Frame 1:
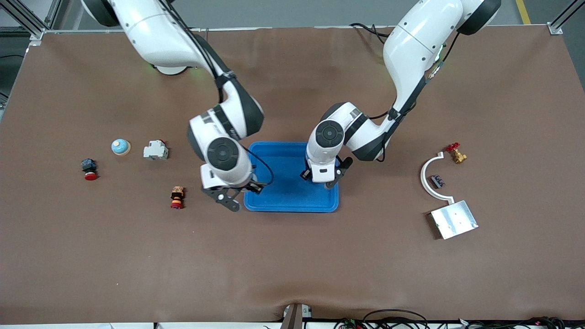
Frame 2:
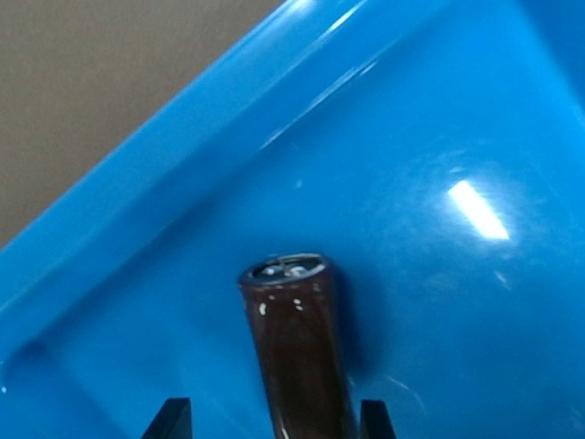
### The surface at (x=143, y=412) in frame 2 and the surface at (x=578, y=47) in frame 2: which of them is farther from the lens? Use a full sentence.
Between the surface at (x=143, y=412) in frame 2 and the surface at (x=578, y=47) in frame 2, the one lying at greater depth is the surface at (x=143, y=412) in frame 2.

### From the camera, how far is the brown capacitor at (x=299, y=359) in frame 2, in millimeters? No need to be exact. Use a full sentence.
Seen from the camera, the brown capacitor at (x=299, y=359) in frame 2 lies at a depth of 143 millimeters.

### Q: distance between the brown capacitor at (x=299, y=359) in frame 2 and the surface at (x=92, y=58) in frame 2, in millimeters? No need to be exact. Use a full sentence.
As the crow flies, the brown capacitor at (x=299, y=359) in frame 2 to the surface at (x=92, y=58) in frame 2 is 111 millimeters.

